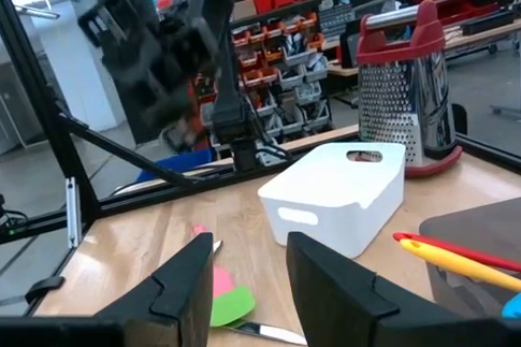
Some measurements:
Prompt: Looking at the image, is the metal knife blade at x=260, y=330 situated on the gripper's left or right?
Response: Right

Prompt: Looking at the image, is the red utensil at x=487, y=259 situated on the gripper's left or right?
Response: Right

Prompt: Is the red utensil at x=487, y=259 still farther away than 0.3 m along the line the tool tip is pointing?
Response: No

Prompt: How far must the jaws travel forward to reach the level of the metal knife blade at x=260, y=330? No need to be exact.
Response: ~19 cm

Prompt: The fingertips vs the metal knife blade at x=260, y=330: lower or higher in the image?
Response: Higher

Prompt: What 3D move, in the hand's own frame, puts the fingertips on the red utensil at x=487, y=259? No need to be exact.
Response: 20 cm right, 9 cm down, 13 cm forward

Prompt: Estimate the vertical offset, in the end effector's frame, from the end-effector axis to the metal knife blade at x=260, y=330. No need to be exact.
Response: 21 cm down

